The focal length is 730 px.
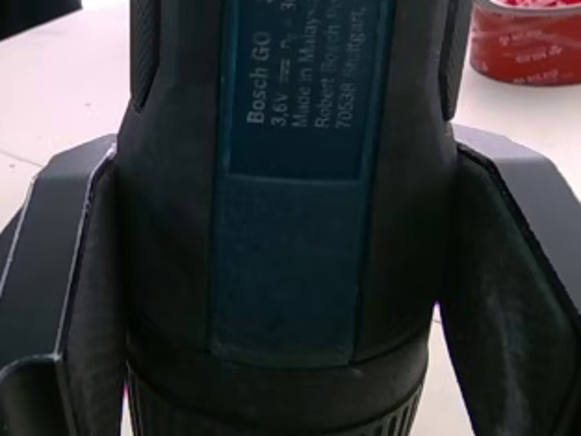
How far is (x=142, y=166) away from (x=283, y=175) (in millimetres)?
15

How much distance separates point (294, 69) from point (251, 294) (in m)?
0.024

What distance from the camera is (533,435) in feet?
0.227

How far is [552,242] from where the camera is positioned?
68mm

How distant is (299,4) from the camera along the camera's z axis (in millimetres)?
65

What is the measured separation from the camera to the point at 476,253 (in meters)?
0.077

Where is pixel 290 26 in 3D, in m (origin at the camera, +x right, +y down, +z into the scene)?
(0.000, -0.017, 0.065)

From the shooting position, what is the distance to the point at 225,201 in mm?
72

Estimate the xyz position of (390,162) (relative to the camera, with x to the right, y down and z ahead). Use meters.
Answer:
(0.010, -0.006, 0.073)

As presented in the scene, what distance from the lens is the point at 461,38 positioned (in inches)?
2.85

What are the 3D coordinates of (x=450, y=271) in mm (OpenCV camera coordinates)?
(18, 6, 85)

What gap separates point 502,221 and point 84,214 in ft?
0.131

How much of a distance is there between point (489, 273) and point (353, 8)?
0.029 m

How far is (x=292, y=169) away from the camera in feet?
0.233

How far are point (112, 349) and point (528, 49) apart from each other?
42.5 cm

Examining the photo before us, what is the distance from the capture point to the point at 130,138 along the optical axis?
7.8 centimetres

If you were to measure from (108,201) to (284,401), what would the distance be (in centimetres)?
2.9

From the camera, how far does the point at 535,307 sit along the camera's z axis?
66 mm
